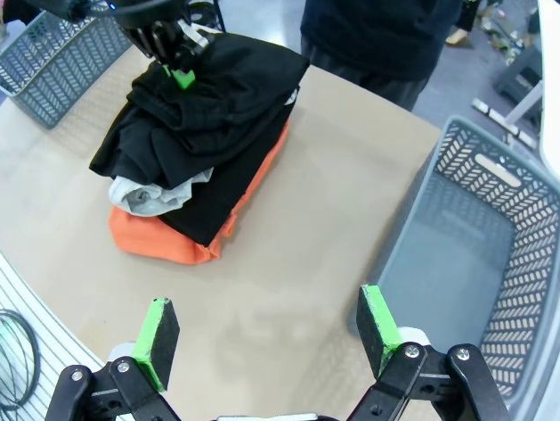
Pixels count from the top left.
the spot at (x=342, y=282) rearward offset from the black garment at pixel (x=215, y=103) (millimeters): 77
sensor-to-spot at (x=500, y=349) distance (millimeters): 325
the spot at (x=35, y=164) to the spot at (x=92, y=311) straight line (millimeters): 313
